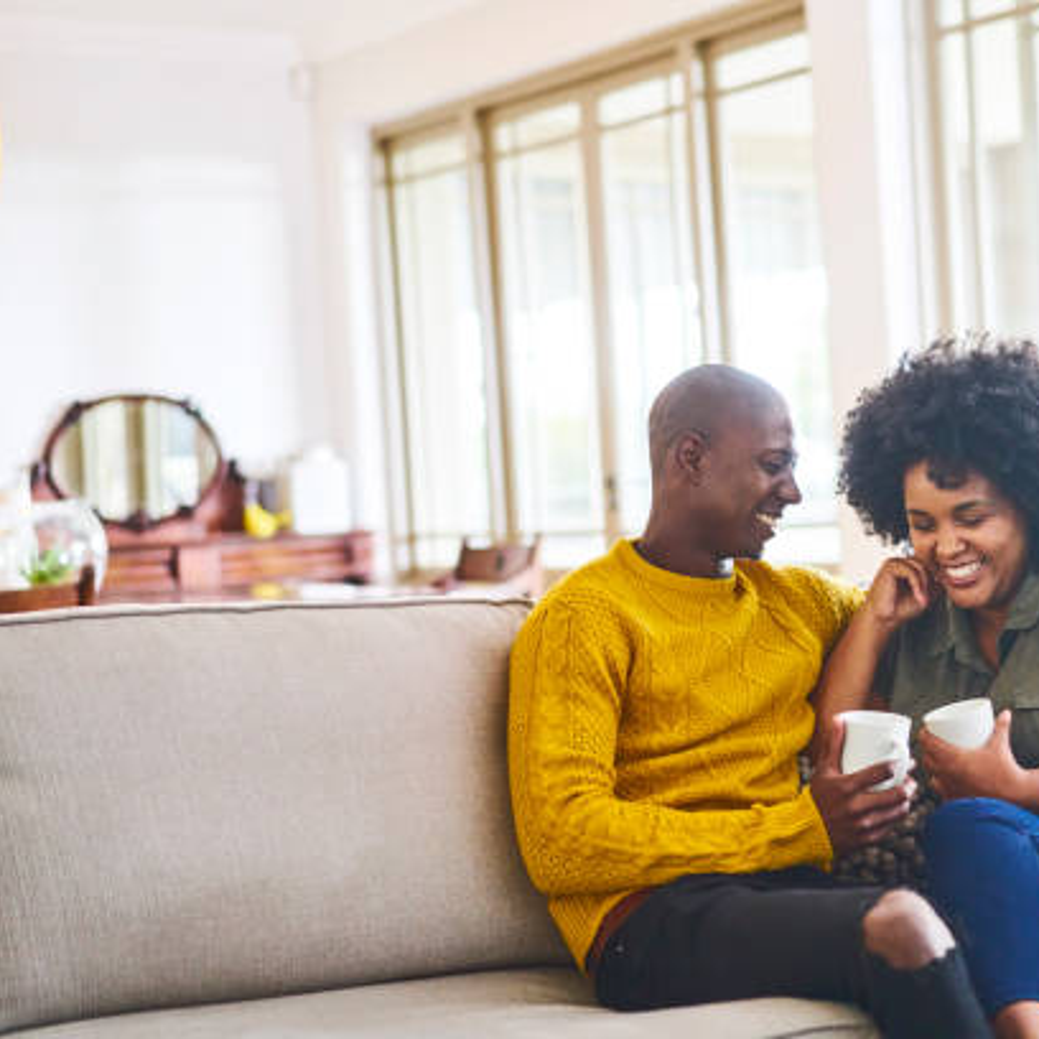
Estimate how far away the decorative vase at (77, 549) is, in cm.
332.5
